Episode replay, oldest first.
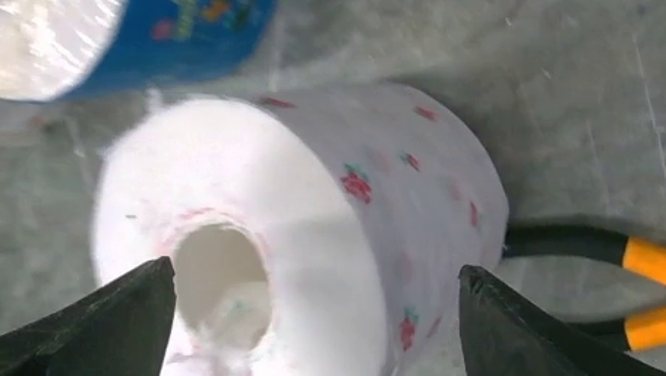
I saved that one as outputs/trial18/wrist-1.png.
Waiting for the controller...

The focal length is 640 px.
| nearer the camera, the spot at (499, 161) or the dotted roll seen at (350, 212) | The dotted roll seen at (350, 212) |
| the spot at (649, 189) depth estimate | 24 centimeters |
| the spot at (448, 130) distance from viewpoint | 24 centimeters |
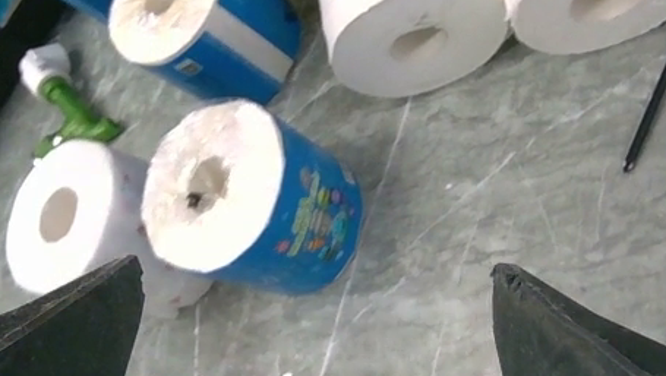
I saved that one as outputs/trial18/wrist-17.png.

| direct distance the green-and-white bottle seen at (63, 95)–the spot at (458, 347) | 45 centimeters |
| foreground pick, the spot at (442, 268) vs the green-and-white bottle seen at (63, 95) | The spot at (442, 268) |
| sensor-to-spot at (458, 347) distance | 38 centimeters |
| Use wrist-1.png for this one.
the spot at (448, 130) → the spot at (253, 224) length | 10 centimeters |
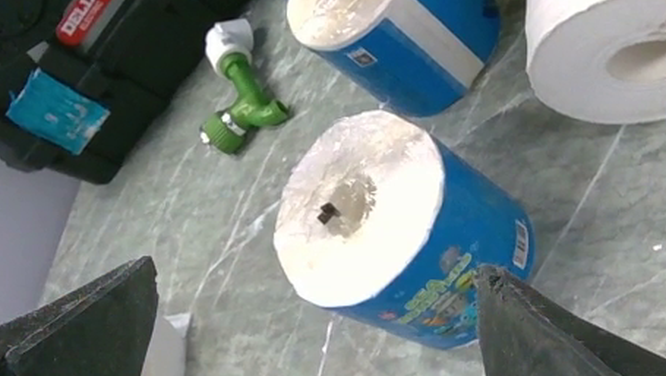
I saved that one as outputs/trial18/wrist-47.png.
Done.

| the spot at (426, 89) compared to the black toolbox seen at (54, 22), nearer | The black toolbox seen at (54, 22) |
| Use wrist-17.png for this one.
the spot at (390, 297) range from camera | 42 centimeters |
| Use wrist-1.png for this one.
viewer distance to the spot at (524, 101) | 26 centimeters |
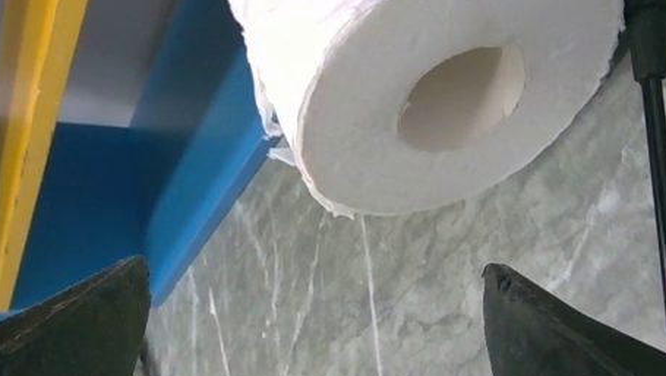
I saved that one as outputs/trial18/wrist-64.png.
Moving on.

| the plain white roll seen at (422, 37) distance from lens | 16 centimeters |
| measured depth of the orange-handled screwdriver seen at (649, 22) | 18 centimeters |
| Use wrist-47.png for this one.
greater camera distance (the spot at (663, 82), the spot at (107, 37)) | The spot at (107, 37) |
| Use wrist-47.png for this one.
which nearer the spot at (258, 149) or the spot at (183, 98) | The spot at (258, 149) |
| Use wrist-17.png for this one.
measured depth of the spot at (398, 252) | 42 centimeters |
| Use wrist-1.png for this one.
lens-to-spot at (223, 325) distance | 19 centimeters |
